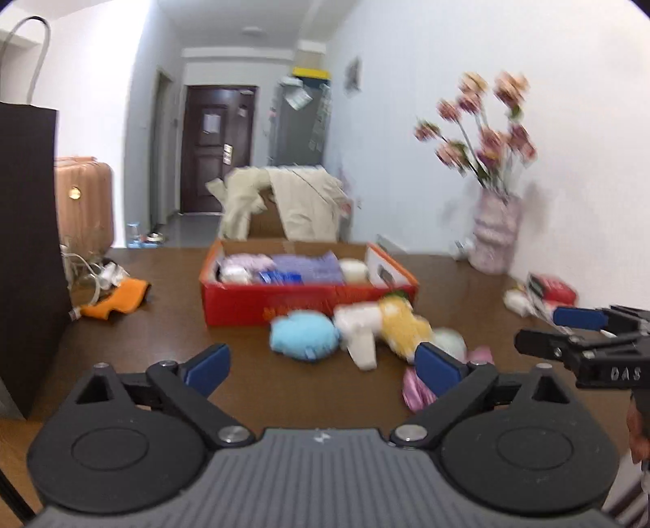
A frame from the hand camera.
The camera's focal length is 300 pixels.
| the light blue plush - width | 3.3 inches. |
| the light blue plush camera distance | 14.1 inches. |
